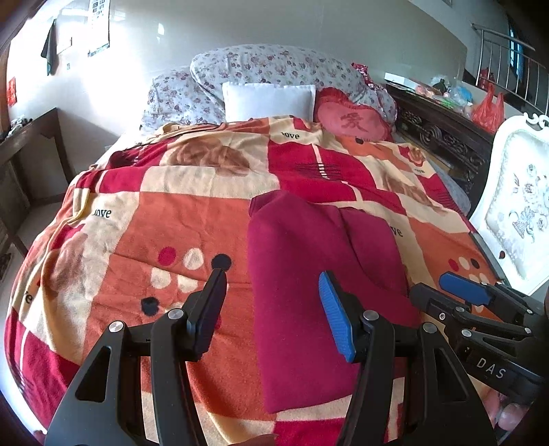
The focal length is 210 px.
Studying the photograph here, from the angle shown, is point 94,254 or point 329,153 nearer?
point 94,254

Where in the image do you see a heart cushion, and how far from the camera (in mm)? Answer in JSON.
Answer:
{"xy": [353, 122], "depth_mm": 816}

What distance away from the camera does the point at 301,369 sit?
0.147 m

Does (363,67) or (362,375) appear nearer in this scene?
(362,375)

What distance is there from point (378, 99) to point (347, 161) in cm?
75.7

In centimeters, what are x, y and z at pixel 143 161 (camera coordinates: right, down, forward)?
(-30.4, -14.9, 41.6)

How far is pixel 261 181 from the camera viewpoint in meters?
0.357

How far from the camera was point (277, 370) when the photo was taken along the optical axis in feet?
0.502

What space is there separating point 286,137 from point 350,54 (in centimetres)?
109.7

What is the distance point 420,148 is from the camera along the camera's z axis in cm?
102.1

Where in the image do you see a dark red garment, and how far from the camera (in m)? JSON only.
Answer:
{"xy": [309, 281], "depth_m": 0.199}

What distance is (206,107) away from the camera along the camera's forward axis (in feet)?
2.591

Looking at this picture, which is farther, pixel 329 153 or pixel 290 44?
pixel 290 44

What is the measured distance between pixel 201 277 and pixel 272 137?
1.401ft

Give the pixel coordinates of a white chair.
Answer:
(515,213)

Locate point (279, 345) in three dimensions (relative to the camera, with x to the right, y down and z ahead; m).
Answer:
(0.007, 0.108, 0.166)

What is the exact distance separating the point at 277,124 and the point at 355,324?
0.620 metres

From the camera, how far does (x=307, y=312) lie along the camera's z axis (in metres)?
0.178

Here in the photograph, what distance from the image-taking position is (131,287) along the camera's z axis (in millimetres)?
227

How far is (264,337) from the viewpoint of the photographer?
0.575 feet
